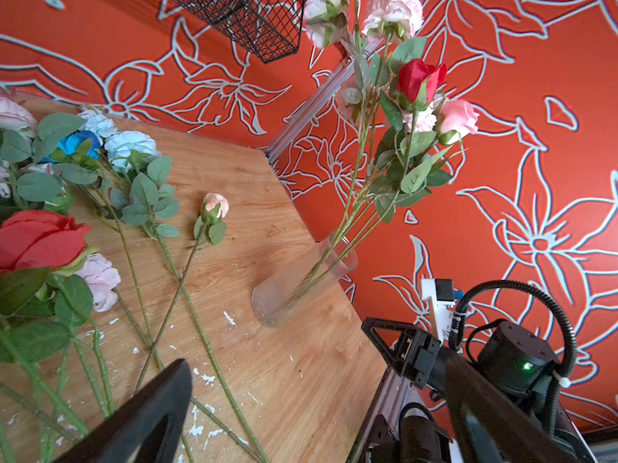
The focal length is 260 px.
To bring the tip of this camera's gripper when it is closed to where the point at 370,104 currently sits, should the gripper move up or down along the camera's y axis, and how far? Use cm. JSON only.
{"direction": "up", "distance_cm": 21.6}

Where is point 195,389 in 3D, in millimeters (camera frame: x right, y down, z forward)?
(-149, 195, 353)

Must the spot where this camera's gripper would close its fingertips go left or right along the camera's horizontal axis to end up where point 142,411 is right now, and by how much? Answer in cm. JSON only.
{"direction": "left", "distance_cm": 4.7}

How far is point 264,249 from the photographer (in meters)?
0.60

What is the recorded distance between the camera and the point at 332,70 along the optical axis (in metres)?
0.75

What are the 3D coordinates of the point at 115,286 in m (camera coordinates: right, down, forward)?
(-0.252, 0.067, 0.349)

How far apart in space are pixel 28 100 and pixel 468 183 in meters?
0.86

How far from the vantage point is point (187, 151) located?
0.59m

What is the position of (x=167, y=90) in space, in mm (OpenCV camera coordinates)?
(-292, -274, 538)

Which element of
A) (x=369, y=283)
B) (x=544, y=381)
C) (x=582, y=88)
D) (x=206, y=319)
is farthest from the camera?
(x=369, y=283)

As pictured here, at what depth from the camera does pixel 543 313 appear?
0.58m

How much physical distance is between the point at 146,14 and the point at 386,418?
86.1 centimetres

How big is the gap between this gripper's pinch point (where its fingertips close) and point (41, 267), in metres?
0.26

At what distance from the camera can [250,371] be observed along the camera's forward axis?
1.382 feet

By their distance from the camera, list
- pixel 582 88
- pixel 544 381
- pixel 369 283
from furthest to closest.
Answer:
1. pixel 369 283
2. pixel 582 88
3. pixel 544 381

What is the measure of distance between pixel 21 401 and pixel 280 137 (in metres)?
0.79

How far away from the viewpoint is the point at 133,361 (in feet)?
1.06

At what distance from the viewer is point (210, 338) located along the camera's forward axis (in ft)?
1.32

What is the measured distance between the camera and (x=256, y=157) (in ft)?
2.60

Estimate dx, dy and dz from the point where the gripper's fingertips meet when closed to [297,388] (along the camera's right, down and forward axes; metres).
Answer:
(-0.021, 0.210, 0.371)

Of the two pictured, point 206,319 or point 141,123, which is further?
point 141,123

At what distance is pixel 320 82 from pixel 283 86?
13.2 centimetres

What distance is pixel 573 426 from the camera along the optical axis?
331mm

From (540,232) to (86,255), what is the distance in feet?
2.63

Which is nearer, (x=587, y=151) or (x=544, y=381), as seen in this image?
(x=544, y=381)

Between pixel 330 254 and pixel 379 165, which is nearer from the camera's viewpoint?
pixel 379 165

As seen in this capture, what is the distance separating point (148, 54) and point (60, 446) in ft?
1.74
